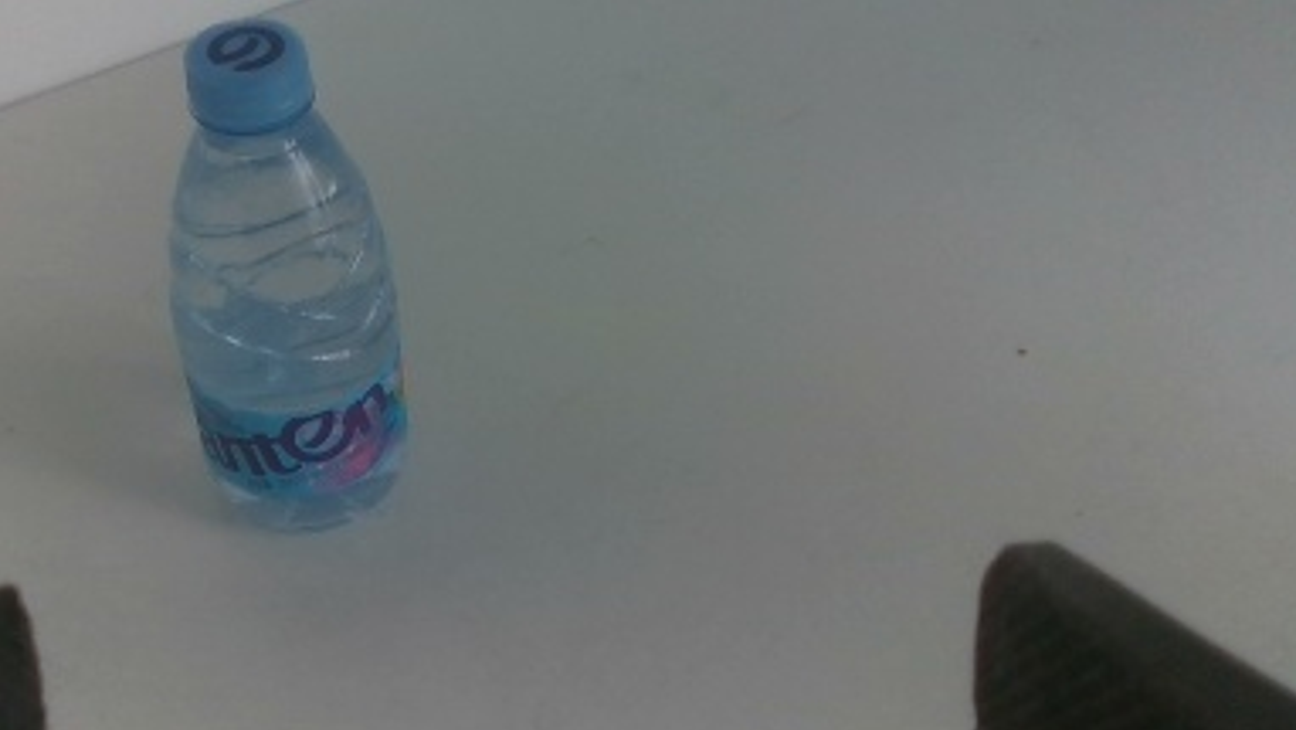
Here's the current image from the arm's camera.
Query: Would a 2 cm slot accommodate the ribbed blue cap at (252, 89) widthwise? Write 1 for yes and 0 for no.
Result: 0
